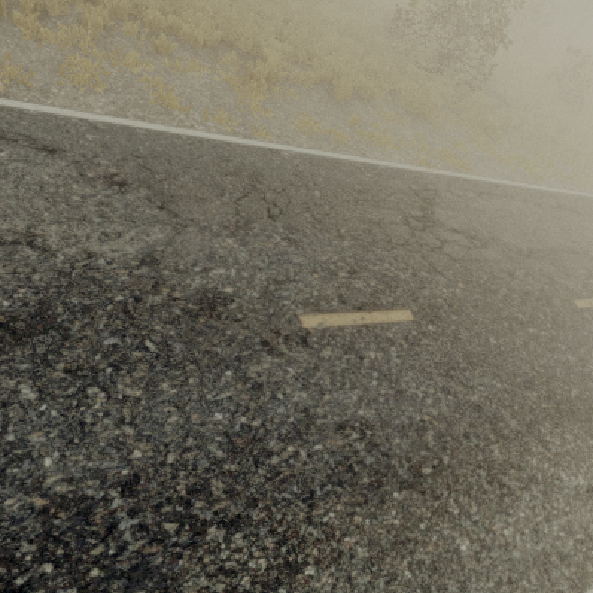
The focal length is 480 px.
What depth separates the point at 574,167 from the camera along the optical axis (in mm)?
14120

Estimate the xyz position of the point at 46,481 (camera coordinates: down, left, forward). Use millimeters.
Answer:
(1387, 1878, 3909)

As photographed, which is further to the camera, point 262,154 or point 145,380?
point 262,154

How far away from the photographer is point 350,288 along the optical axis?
6.48 m

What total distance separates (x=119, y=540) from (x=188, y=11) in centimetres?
1003

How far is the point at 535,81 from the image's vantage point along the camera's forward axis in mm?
17967

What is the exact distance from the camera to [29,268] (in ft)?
16.0

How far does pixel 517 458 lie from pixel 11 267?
19.8 feet

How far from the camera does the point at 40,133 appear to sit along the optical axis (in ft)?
20.1

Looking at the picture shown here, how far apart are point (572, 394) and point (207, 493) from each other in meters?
5.60

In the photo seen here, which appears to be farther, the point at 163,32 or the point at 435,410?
the point at 163,32

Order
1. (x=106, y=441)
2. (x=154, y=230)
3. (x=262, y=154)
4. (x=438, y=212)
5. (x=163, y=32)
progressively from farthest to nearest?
(x=163, y=32) > (x=438, y=212) > (x=262, y=154) > (x=154, y=230) > (x=106, y=441)

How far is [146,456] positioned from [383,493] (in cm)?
233

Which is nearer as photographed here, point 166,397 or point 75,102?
point 166,397

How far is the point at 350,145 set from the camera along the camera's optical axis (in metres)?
9.30

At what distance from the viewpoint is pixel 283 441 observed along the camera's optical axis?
15.8 feet

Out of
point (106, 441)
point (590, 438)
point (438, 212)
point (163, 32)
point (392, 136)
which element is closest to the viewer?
point (106, 441)

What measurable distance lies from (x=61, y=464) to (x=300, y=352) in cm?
250

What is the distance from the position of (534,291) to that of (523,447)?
10.9 ft

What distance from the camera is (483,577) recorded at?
485 centimetres

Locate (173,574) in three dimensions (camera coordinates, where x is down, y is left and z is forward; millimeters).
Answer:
(2090, 914, 3892)

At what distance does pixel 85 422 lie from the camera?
13.9 feet

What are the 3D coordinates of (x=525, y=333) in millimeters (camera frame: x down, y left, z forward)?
(559, -3664, 7419)
